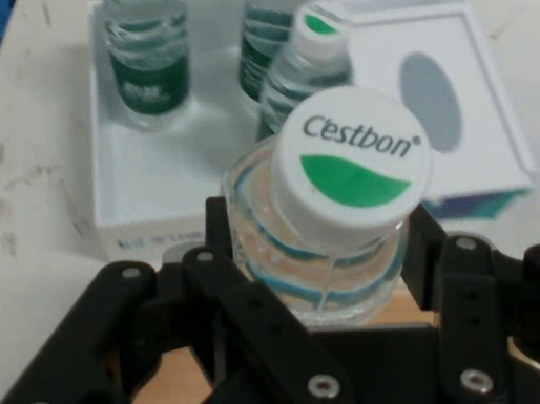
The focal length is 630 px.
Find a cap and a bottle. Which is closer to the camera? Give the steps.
Cap: at (352, 152), depth ~ 14.3 cm
Bottle: at (144, 5), depth ~ 40.1 cm
Depths: 14.3 < 40.1
Answer: cap
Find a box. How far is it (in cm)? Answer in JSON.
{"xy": [419, 51], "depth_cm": 48.0}
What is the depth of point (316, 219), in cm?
13.9
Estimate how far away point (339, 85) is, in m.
0.39
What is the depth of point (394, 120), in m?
0.15
